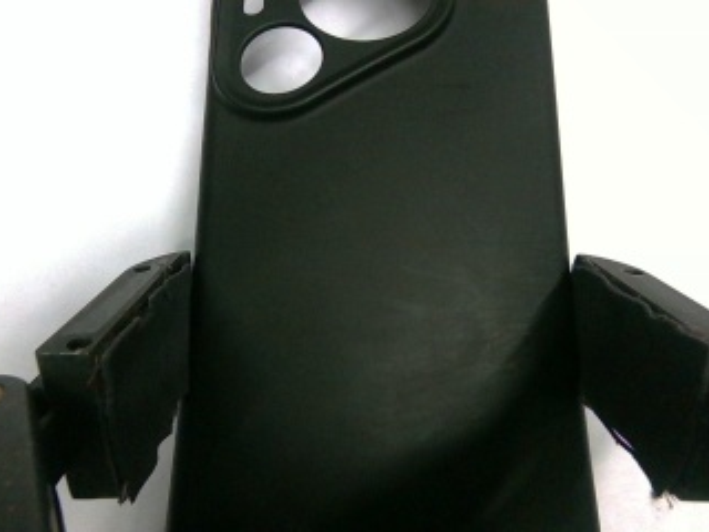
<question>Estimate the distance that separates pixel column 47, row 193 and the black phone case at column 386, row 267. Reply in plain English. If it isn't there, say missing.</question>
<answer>Looks like 3.3 in.</answer>
